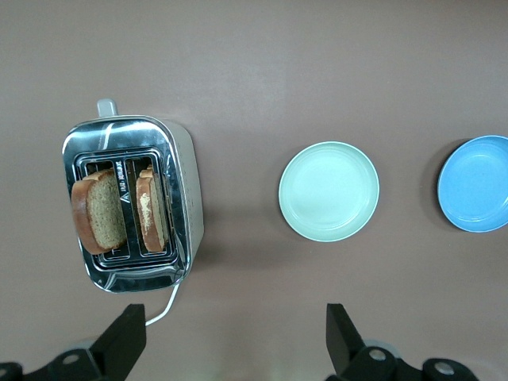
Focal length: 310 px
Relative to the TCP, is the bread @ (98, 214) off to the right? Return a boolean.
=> False
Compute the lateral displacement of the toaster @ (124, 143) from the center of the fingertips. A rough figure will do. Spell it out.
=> Left sixteen centimetres.
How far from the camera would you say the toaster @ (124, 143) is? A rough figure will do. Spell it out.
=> Forty centimetres.
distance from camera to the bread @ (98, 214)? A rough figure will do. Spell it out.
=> Thirty-nine centimetres.
